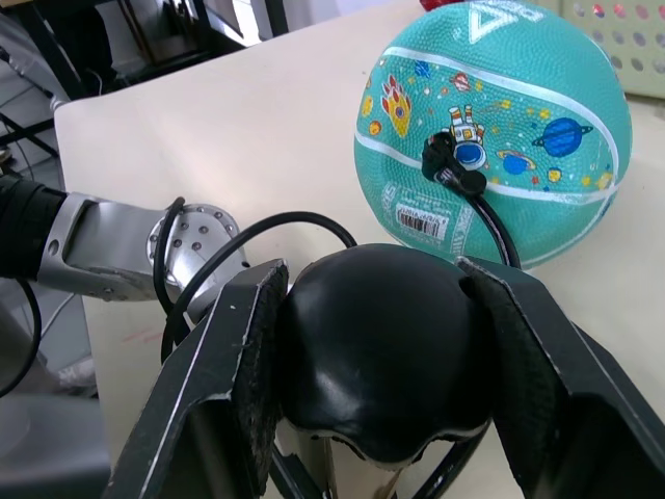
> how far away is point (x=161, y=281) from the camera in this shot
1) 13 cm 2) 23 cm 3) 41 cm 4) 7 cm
2)
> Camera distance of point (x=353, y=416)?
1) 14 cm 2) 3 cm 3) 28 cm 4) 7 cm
4)
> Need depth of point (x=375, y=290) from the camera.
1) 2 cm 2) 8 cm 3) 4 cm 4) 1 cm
2)
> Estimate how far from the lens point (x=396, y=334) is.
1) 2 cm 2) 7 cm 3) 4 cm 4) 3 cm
2)
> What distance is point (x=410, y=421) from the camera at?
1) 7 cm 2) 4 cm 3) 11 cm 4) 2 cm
1)
